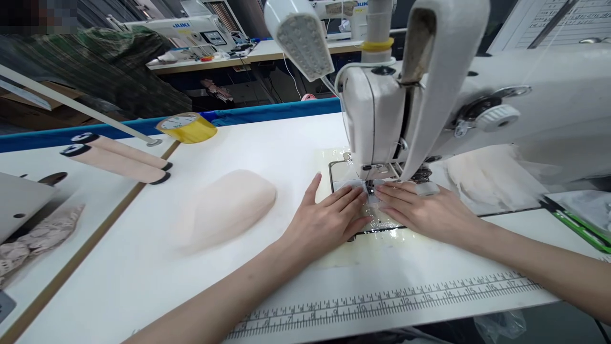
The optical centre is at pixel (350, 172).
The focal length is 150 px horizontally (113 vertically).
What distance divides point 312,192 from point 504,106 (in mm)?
210

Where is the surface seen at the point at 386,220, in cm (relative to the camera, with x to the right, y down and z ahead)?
(5.6, 9.8, 23.5)

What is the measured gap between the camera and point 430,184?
0.432 ft

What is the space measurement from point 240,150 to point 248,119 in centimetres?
26.1

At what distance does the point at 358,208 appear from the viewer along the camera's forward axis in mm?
226

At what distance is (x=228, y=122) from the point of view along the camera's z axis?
52.5cm

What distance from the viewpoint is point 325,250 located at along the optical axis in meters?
0.187

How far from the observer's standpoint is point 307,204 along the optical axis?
21.4 cm

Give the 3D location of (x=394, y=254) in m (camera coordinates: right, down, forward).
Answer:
(0.058, 0.144, 0.203)

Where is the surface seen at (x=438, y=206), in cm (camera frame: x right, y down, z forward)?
(10.6, 5.4, 18.4)

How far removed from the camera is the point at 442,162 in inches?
11.41

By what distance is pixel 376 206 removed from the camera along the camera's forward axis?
247 mm

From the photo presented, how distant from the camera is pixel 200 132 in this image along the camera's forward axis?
0.380 m

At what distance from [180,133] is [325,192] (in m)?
0.433

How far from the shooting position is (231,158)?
0.345 m
